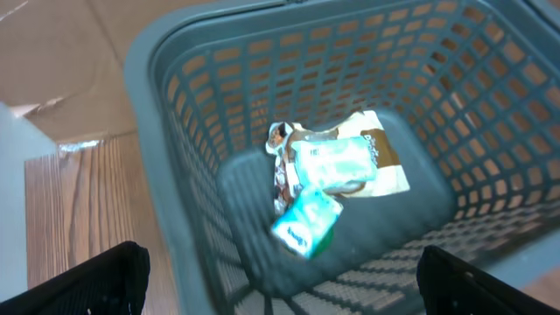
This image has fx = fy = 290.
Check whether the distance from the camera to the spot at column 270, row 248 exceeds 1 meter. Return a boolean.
False
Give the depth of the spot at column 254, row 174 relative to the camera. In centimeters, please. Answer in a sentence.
The spot at column 254, row 174 sits 45.9 centimeters from the camera.
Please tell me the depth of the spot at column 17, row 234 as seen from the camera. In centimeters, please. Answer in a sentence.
In this image, the depth of the spot at column 17, row 234 is roughly 41.2 centimeters.
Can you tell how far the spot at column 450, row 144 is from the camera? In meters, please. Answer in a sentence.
The depth of the spot at column 450, row 144 is 0.446 meters.
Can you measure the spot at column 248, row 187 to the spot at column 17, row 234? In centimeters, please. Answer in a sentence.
The straight-line distance between the spot at column 248, row 187 and the spot at column 17, row 234 is 34.1 centimeters.
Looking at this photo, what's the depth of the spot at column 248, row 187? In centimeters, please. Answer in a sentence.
The range from the camera to the spot at column 248, row 187 is 44.9 centimeters.
